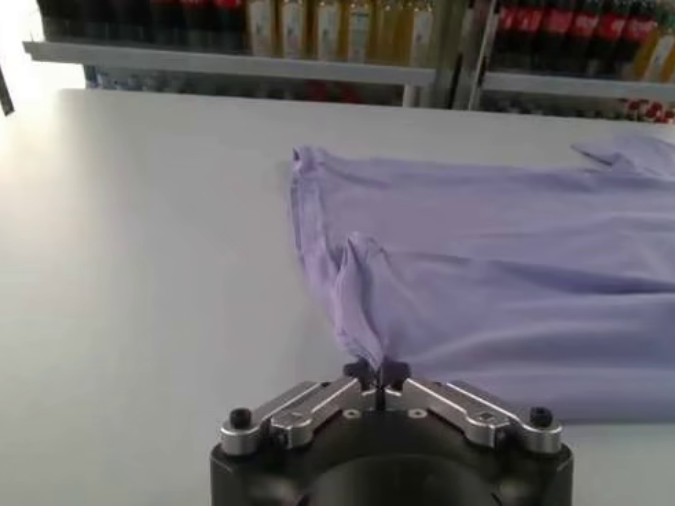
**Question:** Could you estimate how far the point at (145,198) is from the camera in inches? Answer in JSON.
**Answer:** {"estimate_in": 14.0}

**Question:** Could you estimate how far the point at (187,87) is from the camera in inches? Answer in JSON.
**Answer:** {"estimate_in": 47.9}

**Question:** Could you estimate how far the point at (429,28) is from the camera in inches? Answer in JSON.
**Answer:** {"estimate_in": 40.6}

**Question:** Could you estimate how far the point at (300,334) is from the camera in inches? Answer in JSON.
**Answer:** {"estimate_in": 10.0}

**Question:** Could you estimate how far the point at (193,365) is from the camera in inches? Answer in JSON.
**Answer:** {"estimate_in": 9.1}

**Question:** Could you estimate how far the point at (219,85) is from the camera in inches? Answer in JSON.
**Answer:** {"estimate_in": 49.2}

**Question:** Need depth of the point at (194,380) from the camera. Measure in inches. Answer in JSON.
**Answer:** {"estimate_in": 8.8}

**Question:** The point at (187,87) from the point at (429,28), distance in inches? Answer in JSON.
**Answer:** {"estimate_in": 25.1}

